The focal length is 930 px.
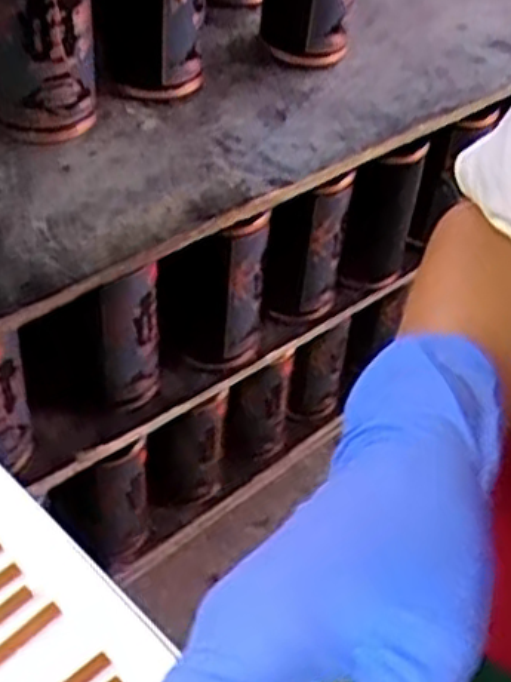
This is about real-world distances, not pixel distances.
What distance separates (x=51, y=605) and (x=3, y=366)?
332 millimetres

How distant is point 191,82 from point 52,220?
0.200 meters

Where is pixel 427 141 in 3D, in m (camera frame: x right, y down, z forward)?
(0.153, -0.177, 0.813)

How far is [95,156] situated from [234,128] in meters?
0.112

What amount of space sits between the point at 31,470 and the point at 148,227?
0.224 meters

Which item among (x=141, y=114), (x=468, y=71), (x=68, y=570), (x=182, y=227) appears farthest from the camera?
(x=468, y=71)

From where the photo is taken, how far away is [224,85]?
76.1 cm

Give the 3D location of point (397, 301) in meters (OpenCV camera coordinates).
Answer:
(0.157, -0.044, 1.022)

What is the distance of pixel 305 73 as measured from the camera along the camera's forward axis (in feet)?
2.595

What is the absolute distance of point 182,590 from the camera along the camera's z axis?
3.277ft

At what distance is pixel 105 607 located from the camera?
1.135 feet

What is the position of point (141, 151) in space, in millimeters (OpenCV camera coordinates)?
(-84, -140, 692)

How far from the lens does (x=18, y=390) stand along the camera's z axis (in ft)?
2.269

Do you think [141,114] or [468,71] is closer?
[141,114]

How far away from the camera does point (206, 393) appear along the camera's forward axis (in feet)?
2.710

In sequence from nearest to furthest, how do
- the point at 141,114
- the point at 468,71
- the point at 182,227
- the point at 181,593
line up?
the point at 182,227
the point at 141,114
the point at 468,71
the point at 181,593

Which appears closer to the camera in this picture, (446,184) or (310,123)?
(310,123)

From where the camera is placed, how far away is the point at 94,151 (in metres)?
0.687

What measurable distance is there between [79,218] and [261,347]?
0.256 metres

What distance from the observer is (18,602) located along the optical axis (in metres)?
0.348

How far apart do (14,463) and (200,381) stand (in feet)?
0.561

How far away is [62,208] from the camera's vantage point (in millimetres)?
642

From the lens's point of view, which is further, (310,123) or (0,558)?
(310,123)
